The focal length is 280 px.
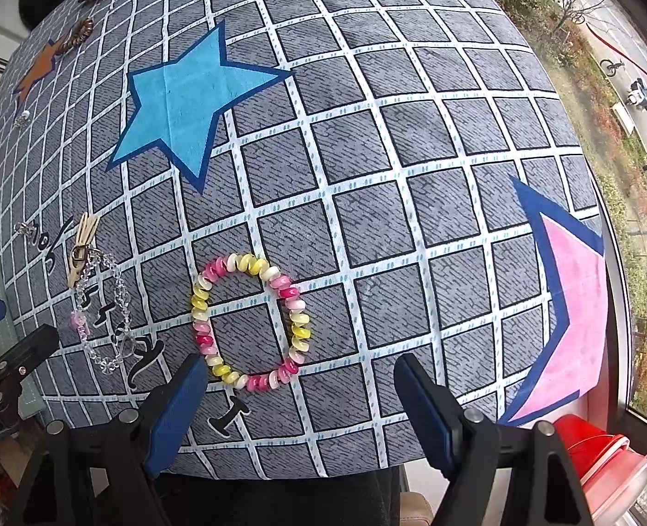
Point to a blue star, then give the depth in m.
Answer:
(187, 102), 0.161 m

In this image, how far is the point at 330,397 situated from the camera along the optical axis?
6.22 inches

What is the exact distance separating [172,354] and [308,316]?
96 millimetres

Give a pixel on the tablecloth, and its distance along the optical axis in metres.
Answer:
(399, 228), 0.155 metres

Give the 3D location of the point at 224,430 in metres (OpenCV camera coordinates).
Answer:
(-0.066, 0.115, 0.161)

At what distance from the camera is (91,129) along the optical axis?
0.545 ft

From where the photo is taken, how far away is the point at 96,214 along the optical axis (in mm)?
165

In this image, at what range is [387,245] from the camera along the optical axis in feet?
0.509

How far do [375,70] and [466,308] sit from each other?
16.0cm

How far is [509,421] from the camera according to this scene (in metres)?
0.150

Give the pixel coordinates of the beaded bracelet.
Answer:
(251,321)

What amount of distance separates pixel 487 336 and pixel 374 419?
0.089 meters

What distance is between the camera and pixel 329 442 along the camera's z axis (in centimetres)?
15.8

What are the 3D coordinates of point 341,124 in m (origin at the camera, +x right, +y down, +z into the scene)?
(0.012, -0.083, 0.156)

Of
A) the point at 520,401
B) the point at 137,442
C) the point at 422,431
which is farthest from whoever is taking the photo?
the point at 520,401

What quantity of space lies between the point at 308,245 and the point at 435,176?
0.280ft

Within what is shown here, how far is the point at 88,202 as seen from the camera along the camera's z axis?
0.544ft

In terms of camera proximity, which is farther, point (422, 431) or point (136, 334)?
point (136, 334)

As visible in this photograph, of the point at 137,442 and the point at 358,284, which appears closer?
the point at 137,442

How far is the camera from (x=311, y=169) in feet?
0.514
